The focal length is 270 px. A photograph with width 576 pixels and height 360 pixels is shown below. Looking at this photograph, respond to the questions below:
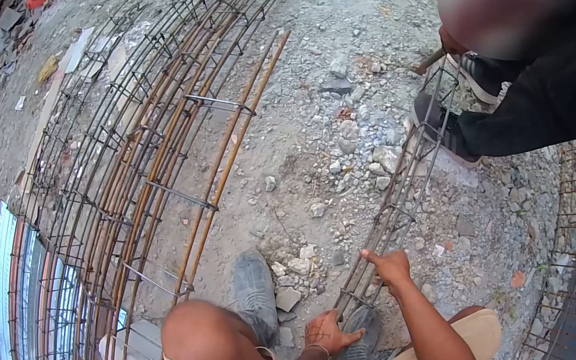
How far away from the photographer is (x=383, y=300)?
0.613 m

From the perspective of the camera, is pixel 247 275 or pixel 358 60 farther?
pixel 358 60

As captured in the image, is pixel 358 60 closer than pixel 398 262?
No

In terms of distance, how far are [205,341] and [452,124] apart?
69.7 centimetres

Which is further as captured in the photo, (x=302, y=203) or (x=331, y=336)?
(x=302, y=203)

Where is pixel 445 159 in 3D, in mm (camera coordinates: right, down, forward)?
(449, -72, 669)

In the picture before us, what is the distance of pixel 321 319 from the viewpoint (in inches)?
19.14

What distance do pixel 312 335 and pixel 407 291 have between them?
221mm

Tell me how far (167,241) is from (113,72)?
0.727 meters

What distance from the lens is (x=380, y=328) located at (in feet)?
1.933

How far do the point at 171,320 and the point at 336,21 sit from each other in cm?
97.4

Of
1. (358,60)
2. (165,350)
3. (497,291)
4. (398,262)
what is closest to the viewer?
(165,350)

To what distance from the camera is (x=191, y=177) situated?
2.435 ft

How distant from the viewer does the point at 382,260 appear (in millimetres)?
470

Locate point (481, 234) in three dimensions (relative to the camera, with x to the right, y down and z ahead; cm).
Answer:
(55.9, 13.6, 60.7)

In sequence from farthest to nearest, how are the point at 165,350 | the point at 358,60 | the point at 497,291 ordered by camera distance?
the point at 358,60 → the point at 497,291 → the point at 165,350

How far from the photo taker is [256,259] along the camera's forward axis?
0.605 metres

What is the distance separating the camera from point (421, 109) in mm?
608

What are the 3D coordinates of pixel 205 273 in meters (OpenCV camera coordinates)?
(-0.228, 0.251, 0.674)

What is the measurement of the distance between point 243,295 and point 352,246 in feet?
0.989

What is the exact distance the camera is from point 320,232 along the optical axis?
0.673m

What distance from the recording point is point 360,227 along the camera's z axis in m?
0.665

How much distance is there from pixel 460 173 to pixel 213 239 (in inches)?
28.89
